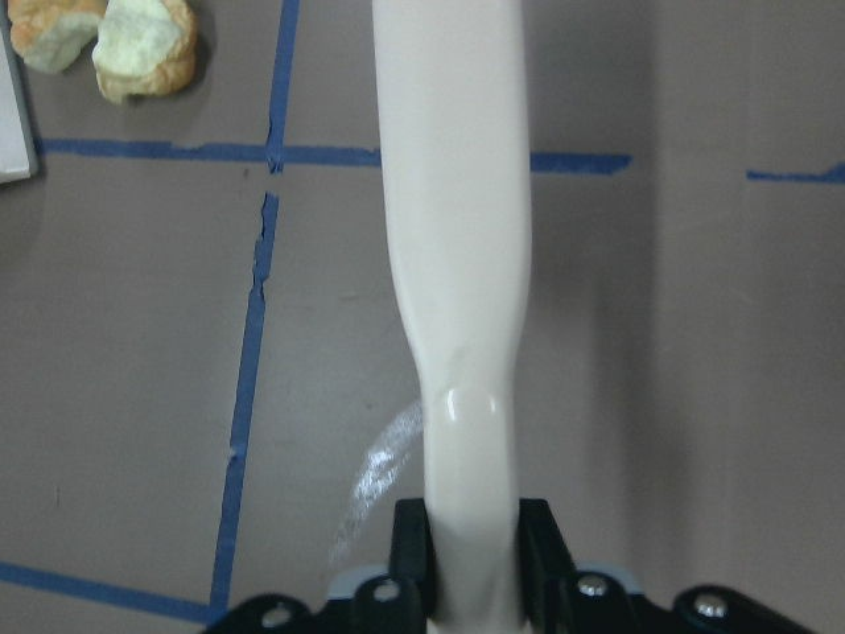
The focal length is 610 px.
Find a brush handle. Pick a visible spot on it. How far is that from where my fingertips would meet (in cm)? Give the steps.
Where the fingertips would meet: pixel (470, 538), depth ≈ 16.0 cm
Brush handle: pixel (450, 65), depth ≈ 16.3 cm
Ahead = object depth - fingertip depth = 16.3 - 16.0 = 0.3 cm
Right of the fingertips ≈ -0.5 cm
Down from the fingertips ≈ -12.4 cm
Total distance = √(ahead² + right² + down²) = √(0.3² + (-0.5)² + (-12.4)²) = 12.4 cm
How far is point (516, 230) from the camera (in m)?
0.16
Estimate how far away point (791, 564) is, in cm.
26.2
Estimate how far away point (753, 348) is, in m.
0.27
